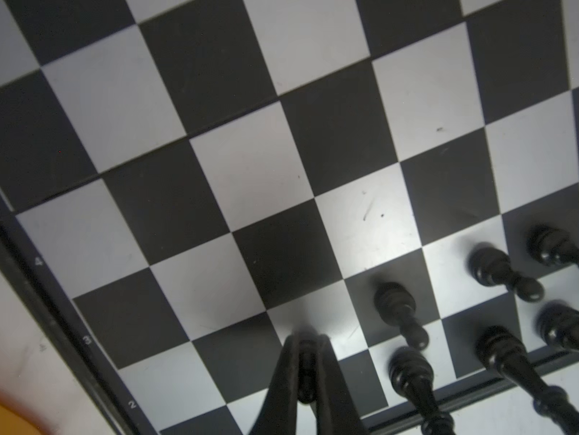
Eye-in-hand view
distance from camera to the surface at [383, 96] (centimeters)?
8.7 cm
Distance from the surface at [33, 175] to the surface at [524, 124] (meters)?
0.187 m
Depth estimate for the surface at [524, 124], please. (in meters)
0.088 m
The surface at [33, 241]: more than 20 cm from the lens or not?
no
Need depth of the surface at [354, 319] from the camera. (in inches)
4.3 in
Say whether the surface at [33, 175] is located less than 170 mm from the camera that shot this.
yes
